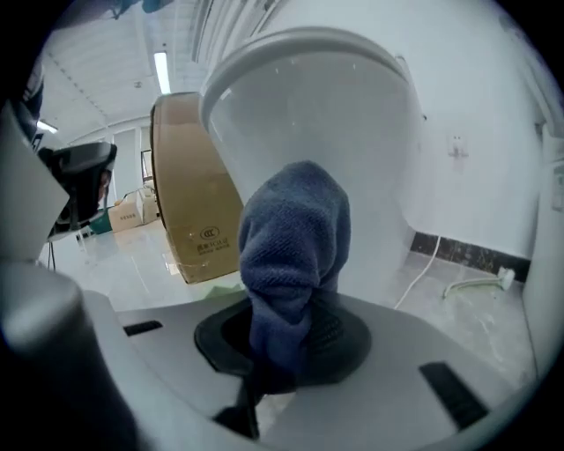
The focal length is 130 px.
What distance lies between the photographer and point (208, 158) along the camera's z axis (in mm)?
368

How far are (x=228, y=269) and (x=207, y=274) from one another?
8.0cm

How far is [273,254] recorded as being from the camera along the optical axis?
7.1cm

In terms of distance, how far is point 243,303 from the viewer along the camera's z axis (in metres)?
0.07

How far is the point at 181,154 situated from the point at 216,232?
278 millimetres

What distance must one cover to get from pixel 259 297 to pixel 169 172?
456 mm

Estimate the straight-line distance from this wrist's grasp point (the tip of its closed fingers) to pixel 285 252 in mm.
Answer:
52

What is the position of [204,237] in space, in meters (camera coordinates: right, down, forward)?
(-0.271, 0.050, 0.406)

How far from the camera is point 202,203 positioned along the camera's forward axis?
384 mm

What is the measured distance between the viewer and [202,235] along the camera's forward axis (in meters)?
0.40

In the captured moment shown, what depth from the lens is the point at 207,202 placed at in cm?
39.4

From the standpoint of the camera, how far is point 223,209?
0.42 metres

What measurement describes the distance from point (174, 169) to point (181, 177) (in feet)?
0.10

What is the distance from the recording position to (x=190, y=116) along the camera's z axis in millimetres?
301

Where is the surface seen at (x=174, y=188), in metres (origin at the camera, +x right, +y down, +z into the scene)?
(-0.340, -0.102, 0.330)

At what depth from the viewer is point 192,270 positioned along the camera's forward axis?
39.6 centimetres

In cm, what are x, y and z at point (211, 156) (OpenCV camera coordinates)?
(-24.0, -21.3, 37.1)

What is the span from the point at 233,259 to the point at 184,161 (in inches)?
14.75

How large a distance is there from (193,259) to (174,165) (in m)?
0.31
